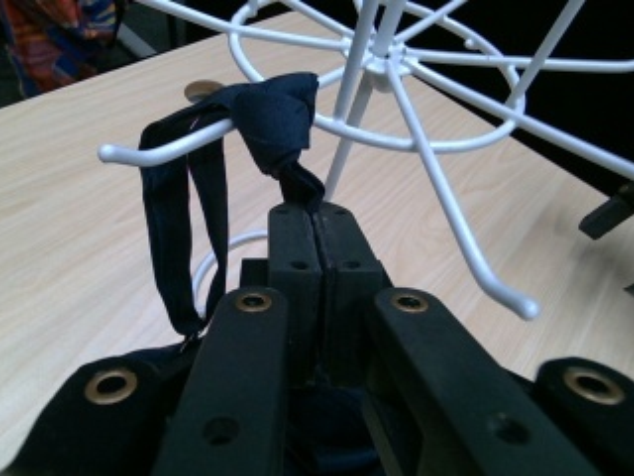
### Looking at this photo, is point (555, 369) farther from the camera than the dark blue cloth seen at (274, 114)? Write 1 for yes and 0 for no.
0

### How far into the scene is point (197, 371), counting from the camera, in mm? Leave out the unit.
59

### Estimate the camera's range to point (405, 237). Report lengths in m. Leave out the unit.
0.383

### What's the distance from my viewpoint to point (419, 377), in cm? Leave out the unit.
6.2

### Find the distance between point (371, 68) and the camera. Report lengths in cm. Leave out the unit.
14.8

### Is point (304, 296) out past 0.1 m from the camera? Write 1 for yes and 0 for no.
0

